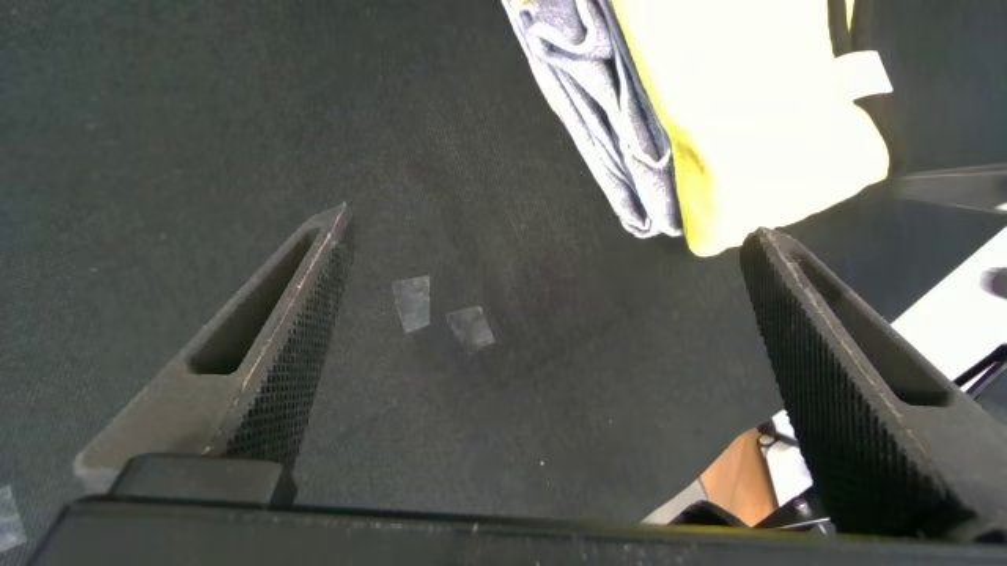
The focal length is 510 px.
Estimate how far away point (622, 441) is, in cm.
32.5
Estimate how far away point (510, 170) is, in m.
0.29
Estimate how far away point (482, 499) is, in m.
0.29
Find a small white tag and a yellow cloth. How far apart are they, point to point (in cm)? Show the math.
Small white tag: at (861, 77), depth ≈ 26.6 cm
Yellow cloth: at (778, 143), depth ≈ 25.0 cm
Offset across the image ≈ 6.6 cm
Depth offset = 26.6 - 25.0 = 1.6 cm
Total distance = √(offset across the image² + depth offset²) = √(6.6² + 1.6²) = 6.8 cm
